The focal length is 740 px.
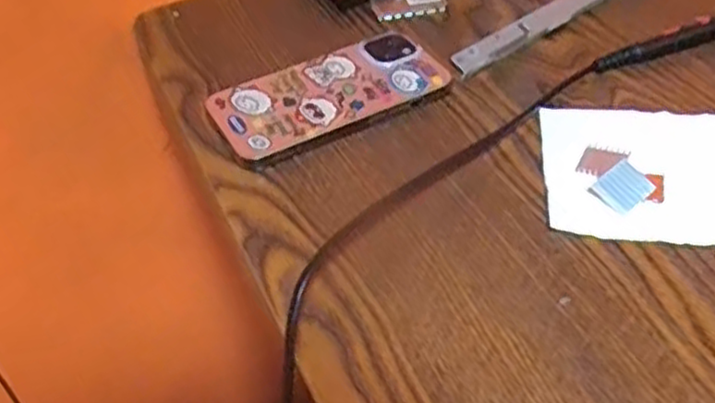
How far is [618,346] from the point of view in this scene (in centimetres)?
32.3

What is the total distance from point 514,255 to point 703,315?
0.087 meters

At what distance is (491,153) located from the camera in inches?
15.78

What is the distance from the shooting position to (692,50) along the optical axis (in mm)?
464

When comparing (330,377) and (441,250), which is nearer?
(330,377)

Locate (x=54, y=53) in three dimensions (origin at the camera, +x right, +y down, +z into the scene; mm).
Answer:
(-222, -108, 533)

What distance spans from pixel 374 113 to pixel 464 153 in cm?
5.8

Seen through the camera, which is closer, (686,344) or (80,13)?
(686,344)

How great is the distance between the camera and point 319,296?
34.0 centimetres

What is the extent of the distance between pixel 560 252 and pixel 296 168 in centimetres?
14.5

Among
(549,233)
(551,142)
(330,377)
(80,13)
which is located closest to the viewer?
(330,377)

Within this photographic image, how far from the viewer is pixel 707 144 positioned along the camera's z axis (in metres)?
0.397

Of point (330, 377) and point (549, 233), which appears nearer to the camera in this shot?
point (330, 377)

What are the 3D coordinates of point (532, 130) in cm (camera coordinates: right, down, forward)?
(9.8, -4.0, 41.3)

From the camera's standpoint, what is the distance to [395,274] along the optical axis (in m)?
0.353

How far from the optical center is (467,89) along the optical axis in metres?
0.437

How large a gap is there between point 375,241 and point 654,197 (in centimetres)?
14.2

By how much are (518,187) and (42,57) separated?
1.170 feet

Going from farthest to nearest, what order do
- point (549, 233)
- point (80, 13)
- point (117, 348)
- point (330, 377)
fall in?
point (117, 348) > point (80, 13) > point (549, 233) > point (330, 377)

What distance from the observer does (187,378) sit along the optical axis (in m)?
0.955

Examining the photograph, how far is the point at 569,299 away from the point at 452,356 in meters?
0.063

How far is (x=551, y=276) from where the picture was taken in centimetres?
34.9

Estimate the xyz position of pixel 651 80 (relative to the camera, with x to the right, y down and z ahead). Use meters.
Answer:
(0.176, -0.072, 0.442)
